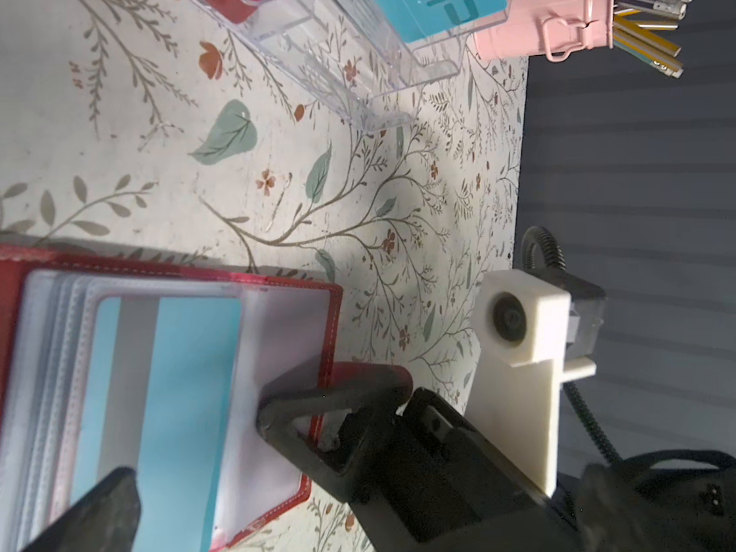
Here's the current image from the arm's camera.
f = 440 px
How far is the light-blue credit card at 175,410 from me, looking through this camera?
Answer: 5.7 inches
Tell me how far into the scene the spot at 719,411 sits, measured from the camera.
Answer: 23.8 inches
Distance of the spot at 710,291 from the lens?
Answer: 23.6 inches
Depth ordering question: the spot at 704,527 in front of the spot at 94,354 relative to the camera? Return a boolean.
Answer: false
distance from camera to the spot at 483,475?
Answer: 7.5 inches
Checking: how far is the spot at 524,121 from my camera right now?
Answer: 27.4 inches
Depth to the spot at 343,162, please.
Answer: 9.3 inches
